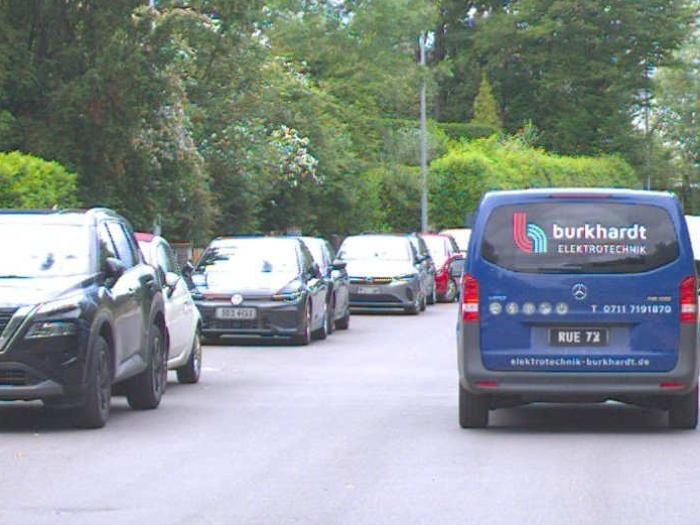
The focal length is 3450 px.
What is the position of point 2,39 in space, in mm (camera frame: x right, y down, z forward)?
(-4955, -3155, 49652)

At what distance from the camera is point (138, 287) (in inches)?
1091

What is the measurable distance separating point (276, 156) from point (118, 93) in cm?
1841

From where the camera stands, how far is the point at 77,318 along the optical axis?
86.6ft

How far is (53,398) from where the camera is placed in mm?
26463

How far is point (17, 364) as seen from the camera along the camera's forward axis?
26318 millimetres

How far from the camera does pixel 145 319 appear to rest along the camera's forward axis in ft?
89.6

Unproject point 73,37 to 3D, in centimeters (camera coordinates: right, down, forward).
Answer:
(-399, -321, 5015)

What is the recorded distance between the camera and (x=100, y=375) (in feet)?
86.4

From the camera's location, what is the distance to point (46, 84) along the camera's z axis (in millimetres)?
49719

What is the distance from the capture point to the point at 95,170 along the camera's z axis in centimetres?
4765

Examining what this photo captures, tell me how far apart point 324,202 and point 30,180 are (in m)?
32.1

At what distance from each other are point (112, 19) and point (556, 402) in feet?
84.2

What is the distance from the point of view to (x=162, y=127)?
49.4m

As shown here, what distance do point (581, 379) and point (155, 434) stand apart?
3.39m

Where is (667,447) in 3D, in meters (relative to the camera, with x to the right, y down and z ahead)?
(2.28, 1.33, 24.75)

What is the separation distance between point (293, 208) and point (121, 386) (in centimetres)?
4956

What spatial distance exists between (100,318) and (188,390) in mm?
3258
